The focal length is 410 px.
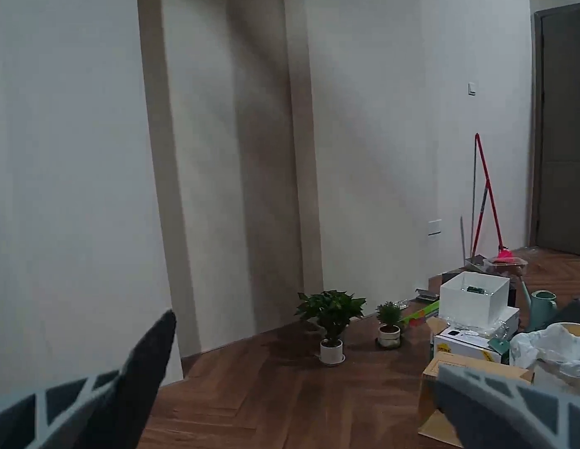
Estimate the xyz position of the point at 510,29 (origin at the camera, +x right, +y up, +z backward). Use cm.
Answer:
(190.3, 171.7, -332.7)

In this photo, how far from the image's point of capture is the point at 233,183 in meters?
2.014

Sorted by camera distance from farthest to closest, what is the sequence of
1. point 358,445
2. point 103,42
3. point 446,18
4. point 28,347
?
point 446,18 → point 28,347 → point 103,42 → point 358,445

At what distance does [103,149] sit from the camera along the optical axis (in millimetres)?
1495

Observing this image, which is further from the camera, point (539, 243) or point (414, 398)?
point (539, 243)

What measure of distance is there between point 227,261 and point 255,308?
12.37 inches

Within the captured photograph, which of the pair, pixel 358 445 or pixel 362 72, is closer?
pixel 358 445

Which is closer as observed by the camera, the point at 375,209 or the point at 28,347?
the point at 28,347

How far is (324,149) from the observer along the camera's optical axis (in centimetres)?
206.2

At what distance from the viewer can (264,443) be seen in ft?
4.192

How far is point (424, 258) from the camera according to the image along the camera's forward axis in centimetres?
257.7

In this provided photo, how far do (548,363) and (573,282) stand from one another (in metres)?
1.894

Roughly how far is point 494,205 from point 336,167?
1934 millimetres

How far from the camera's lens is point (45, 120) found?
1377 millimetres

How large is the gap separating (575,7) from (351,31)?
2.535 m

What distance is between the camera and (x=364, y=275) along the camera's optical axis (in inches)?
90.24

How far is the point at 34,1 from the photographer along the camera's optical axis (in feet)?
4.301

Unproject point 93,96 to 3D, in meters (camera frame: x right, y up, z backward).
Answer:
(-0.719, 0.474, -1.457)

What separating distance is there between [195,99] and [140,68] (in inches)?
14.27

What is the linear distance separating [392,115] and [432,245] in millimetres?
1112

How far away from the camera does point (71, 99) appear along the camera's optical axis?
141.8 centimetres

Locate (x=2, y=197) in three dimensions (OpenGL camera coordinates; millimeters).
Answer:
(-1102, 116, -1475)

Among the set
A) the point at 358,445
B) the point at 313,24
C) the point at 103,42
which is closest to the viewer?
the point at 358,445
